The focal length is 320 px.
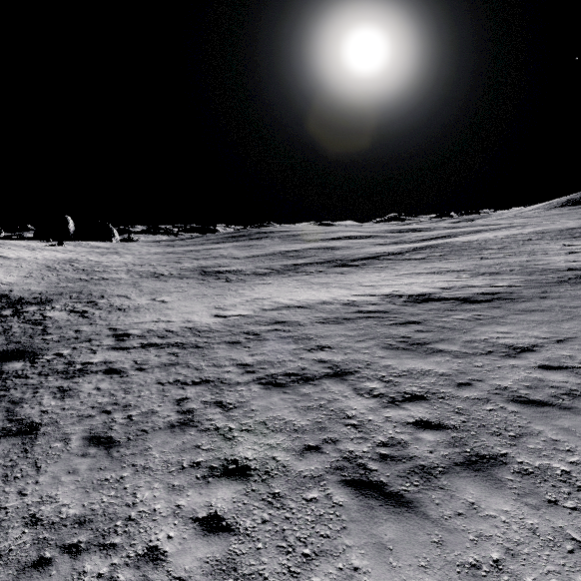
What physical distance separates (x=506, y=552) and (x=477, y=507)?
2.03ft

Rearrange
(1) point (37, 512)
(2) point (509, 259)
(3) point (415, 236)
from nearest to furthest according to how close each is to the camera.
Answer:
(1) point (37, 512), (2) point (509, 259), (3) point (415, 236)

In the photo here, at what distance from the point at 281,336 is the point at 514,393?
786 centimetres

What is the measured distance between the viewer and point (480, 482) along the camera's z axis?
4800 mm

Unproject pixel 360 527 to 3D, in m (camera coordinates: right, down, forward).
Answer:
(0.95, 3.19, 4.37)

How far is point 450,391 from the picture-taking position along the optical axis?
7.34 m

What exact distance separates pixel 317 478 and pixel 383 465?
3.69 feet

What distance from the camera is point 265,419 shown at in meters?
7.16

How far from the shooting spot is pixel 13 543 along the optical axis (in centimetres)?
484

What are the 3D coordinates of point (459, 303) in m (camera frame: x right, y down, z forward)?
(7.72, 0.61, 14.39)

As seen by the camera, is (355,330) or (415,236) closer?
(355,330)

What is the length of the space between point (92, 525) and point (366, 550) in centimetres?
404

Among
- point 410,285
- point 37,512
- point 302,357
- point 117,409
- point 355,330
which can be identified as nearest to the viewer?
point 37,512

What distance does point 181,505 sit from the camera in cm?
512

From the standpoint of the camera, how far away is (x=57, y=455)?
6.79m

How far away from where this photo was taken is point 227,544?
14.4 feet

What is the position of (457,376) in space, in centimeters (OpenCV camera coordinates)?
(421, 217, 799)

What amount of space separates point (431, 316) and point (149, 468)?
11189 millimetres

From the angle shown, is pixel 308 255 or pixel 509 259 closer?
pixel 509 259

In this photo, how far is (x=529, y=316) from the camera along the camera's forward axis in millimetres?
11411

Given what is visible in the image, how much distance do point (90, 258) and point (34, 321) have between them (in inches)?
1523

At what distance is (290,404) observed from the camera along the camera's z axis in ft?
25.1
